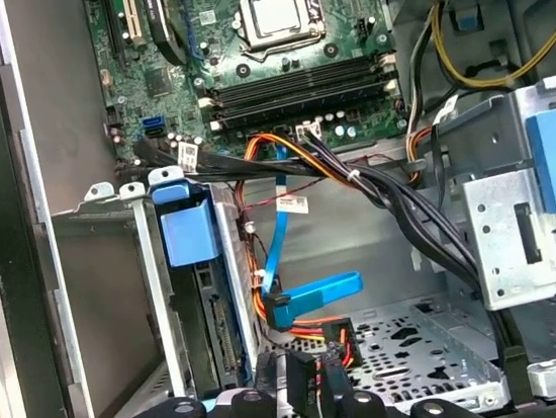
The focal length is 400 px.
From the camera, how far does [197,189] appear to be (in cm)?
20.2

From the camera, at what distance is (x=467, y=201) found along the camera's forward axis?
0.607 ft

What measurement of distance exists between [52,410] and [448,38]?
37.8 cm

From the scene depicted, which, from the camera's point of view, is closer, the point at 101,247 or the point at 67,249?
the point at 67,249

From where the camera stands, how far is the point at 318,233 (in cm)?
34.9

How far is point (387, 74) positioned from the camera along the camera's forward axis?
12.46 inches

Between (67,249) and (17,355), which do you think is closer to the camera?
(17,355)

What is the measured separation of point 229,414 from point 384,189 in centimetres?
19.7

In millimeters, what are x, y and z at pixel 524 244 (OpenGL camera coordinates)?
(114, -16, -184)

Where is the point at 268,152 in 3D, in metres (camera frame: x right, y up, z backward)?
(-0.008, 0.047, -0.331)

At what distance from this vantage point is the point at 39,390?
0.177 m

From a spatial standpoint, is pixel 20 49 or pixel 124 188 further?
pixel 20 49

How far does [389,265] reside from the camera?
34.7cm

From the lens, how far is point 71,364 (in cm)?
18.3

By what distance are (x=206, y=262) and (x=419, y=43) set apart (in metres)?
0.253

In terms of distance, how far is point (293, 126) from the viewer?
32.6cm

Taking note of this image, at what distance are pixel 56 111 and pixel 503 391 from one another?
0.983ft

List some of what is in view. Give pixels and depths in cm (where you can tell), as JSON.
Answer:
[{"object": "blue data cable", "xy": [307, 298]}, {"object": "disk", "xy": [214, 336], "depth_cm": 19.7}]
